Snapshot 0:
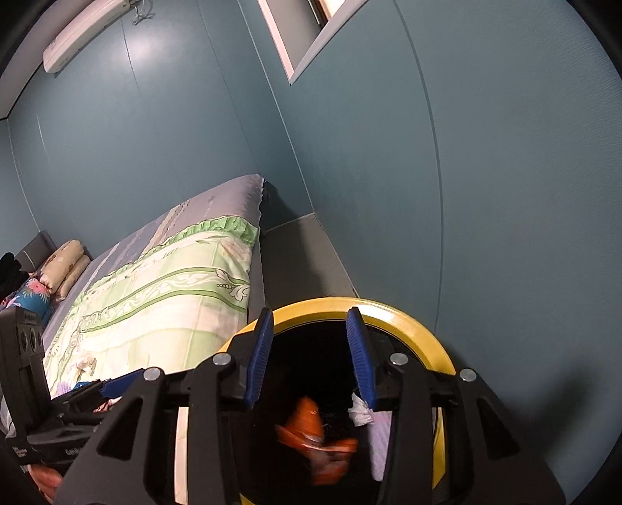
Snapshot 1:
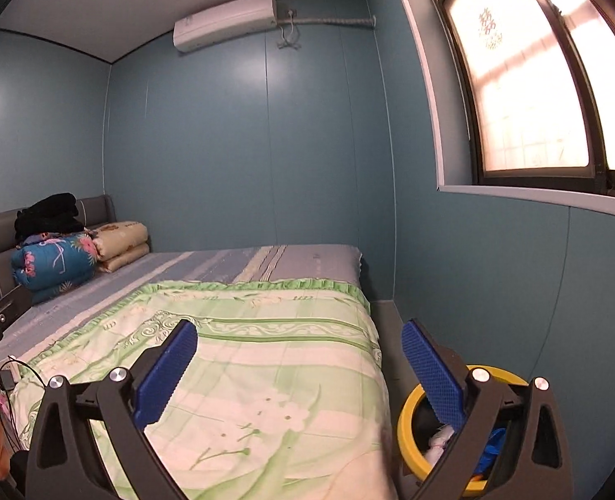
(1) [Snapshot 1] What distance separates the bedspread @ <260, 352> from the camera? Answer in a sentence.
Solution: The bedspread @ <260, 352> is at a depth of 560 millimetres.
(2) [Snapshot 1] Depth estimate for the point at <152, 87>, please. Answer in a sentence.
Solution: The camera is separated from the point at <152, 87> by 1667 millimetres.
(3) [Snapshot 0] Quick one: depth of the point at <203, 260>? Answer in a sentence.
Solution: The point at <203, 260> is at a depth of 541 millimetres.
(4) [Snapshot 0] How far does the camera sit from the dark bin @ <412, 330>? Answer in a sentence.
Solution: The estimated depth of the dark bin @ <412, 330> from the camera is 213 millimetres.
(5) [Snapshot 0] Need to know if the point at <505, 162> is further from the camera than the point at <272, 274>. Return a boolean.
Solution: false
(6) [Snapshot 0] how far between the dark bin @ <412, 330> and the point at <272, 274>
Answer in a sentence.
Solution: Measured point to point, the dark bin @ <412, 330> and the point at <272, 274> are 1170 millimetres apart.
